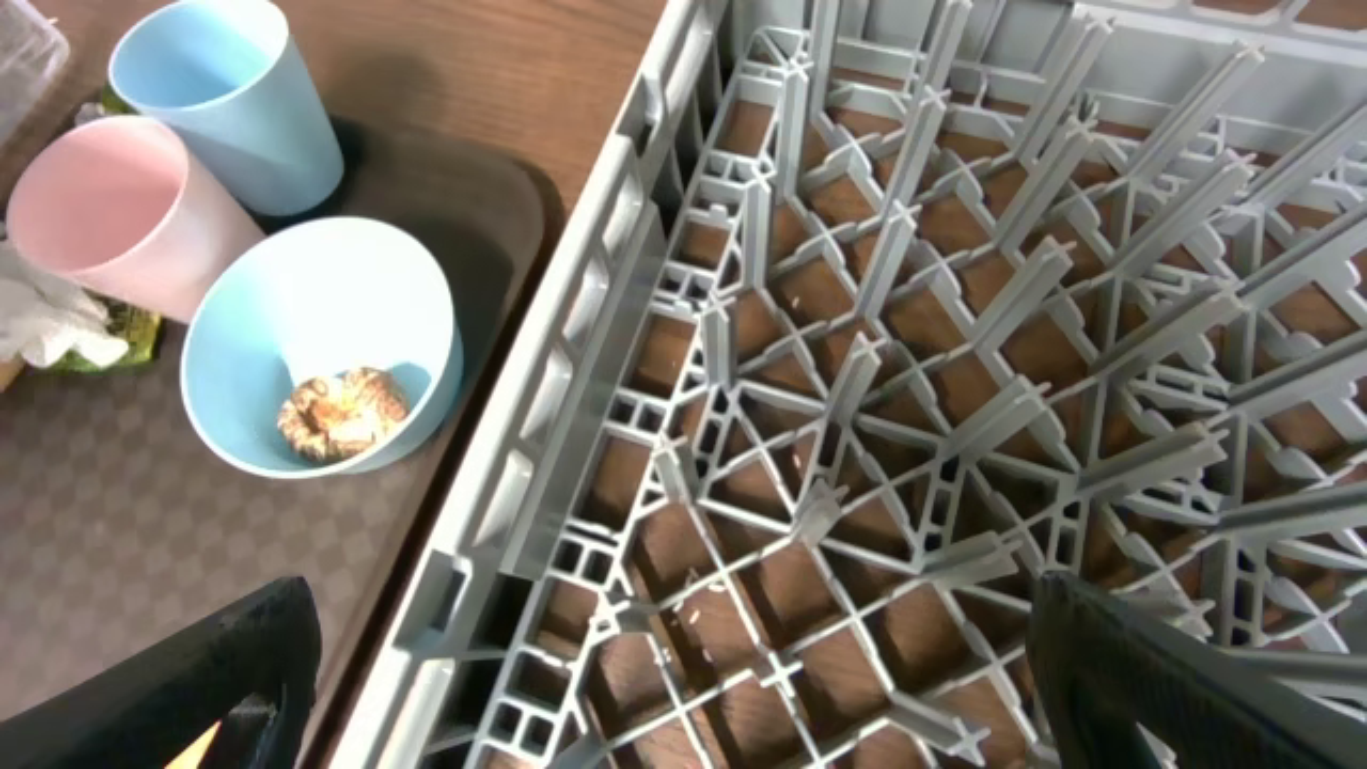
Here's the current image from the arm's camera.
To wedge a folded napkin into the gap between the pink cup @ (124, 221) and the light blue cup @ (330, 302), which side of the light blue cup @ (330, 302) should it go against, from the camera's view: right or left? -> left
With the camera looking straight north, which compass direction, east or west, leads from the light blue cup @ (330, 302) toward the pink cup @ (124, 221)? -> west
